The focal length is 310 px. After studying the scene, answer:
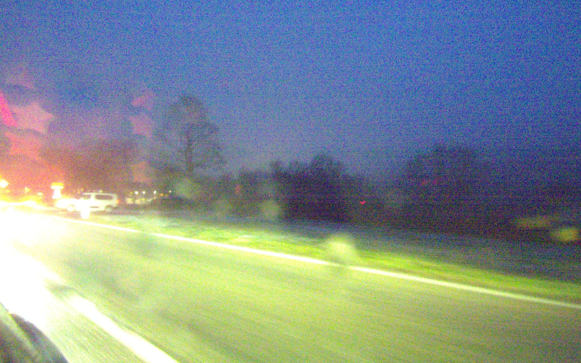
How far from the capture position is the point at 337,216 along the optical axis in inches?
915

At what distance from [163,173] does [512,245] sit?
145ft

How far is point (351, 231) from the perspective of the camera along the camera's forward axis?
15.2 metres

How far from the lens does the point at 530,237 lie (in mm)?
13232

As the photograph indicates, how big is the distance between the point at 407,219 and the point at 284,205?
1520cm

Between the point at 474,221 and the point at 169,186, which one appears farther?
the point at 169,186

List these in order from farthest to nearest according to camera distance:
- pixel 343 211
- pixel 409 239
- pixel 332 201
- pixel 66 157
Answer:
pixel 66 157, pixel 332 201, pixel 343 211, pixel 409 239

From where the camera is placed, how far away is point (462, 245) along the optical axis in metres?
10.8

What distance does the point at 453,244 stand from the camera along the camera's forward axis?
11.2 metres

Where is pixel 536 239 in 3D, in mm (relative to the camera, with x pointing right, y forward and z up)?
(10746, 13771, -2471)

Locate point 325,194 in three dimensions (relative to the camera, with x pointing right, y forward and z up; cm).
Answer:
(331, 2973, -122)

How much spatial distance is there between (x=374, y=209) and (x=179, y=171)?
42.5m

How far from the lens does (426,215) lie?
837 inches

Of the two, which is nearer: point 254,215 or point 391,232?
point 391,232

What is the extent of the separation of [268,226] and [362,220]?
716cm

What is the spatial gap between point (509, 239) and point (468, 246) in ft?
17.6

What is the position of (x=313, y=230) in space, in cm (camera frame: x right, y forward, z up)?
(112, 1502, -227)

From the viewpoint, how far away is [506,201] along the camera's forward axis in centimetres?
1542

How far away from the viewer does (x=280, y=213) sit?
2687 cm

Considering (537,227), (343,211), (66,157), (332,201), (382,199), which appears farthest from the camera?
(66,157)

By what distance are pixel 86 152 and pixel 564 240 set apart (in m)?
47.5

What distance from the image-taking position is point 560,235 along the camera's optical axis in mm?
13262

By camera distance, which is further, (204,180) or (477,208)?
(204,180)
